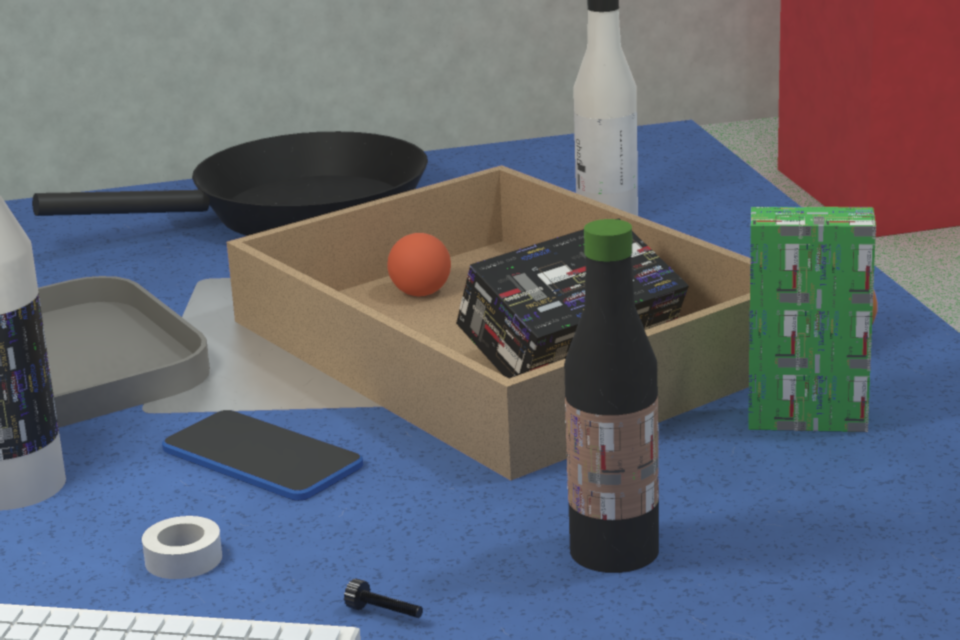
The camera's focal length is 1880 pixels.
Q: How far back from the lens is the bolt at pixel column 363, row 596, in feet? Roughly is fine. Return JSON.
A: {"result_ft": 4}
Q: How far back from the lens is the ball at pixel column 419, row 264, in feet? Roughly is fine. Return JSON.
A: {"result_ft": 5}
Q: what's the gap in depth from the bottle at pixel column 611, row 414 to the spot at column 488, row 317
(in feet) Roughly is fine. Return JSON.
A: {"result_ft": 1}
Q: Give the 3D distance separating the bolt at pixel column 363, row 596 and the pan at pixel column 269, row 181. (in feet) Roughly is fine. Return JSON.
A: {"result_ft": 3}
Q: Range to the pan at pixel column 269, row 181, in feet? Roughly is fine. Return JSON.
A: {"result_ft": 7}
